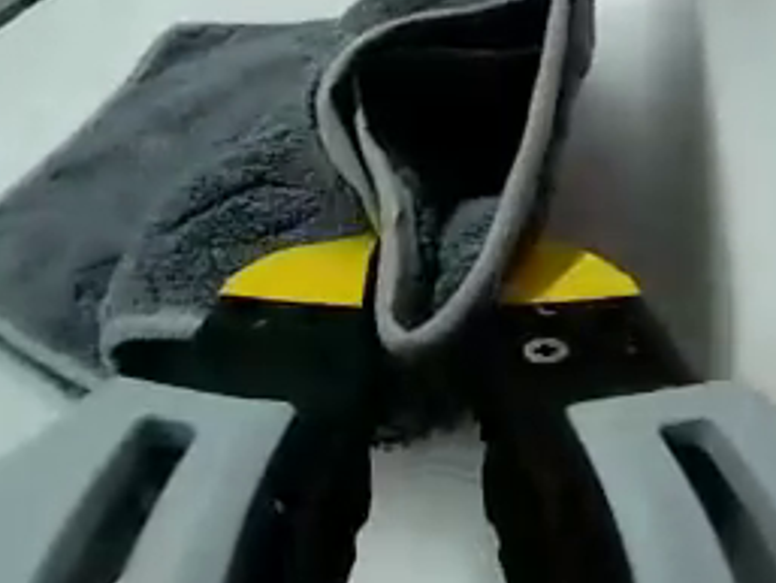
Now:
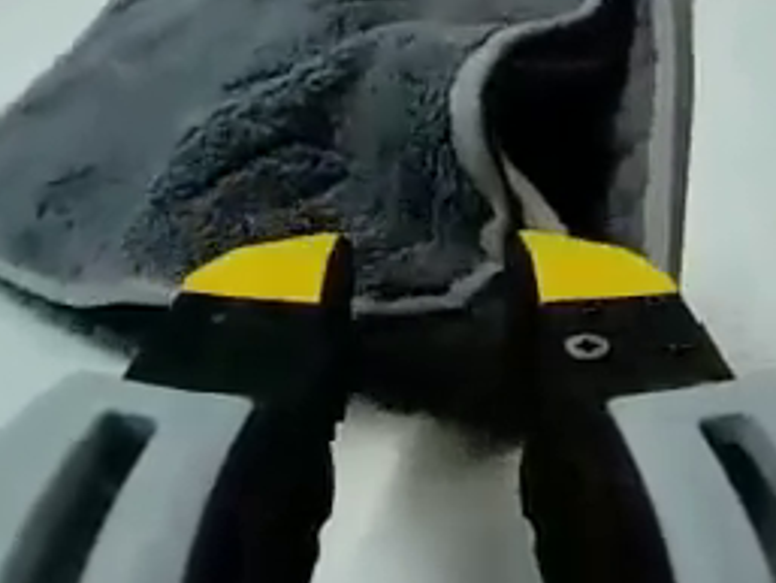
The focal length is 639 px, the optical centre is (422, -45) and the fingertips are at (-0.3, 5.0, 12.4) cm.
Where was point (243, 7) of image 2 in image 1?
[284, 85]
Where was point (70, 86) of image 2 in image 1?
[102, 156]
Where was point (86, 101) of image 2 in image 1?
[119, 173]
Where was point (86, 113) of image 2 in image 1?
[120, 186]
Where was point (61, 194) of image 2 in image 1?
[102, 274]
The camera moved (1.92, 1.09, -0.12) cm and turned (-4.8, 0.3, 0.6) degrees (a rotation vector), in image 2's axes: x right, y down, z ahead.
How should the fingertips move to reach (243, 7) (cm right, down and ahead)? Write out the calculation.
In image 1: (284, 85)
Lens distortion: small
Corrected for the turn = (284, 85) rotated by (4.8, -0.3, -0.6) degrees = (283, 32)
Shift in x = 283 − 243 = 40 px
Pixels from centre = 283 − 422 = -139 px
Depth = (focal length × move right − pixels from centre × move ahead) / shift = (639 × 1.92 − (-139) × (-0.12)) / 40 = (1226.88 − 16.68) / 40 = 1210.2 / 40 = 30.3 cm
Right of the camera ≈ -8.8 cm
Down from the camera ≈ 2.5 cm
Offset = (right, down, depth) − fingertips = (-8.8, 2.5, 30.3) − (-0.3, 5.0, 12.4) = (-8.5, -2.5, 17.9) cm
Between the fingers? no
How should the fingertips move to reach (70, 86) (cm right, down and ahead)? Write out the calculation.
In image 1: (102, 156)
Lens distortion: too large to triangulate
Estimated depth ≈ 29.9 cm
Right of the camera ≈ -18.8 cm
Down from the camera ≈ 7.0 cm
Offset = (right, down, depth) − fingertips = (-18.8, 7.0, 29.9) − (-0.3, 5.0, 12.4) = (-18.5, 2.0, 17.5) cm
Between the fingers? no
